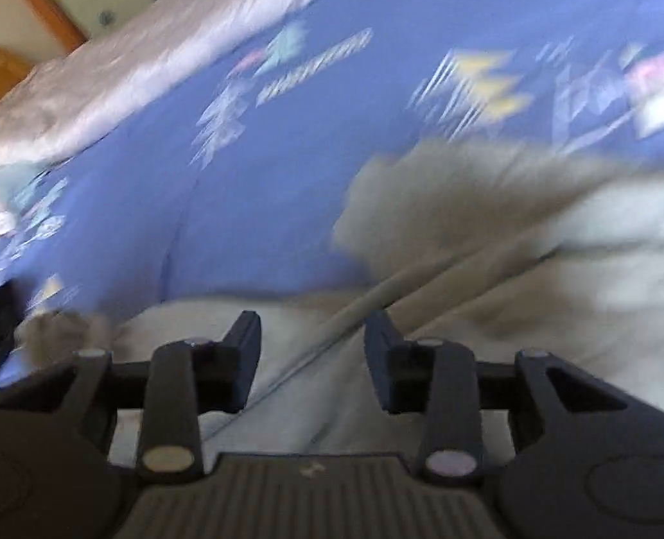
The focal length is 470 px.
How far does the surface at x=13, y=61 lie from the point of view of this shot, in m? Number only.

1.495

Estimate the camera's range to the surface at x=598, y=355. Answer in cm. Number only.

18.2

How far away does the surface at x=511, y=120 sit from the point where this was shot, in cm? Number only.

32.5

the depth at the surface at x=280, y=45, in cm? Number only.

70.1

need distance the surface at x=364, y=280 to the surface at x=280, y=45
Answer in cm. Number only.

54.5

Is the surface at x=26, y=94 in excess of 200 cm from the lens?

No

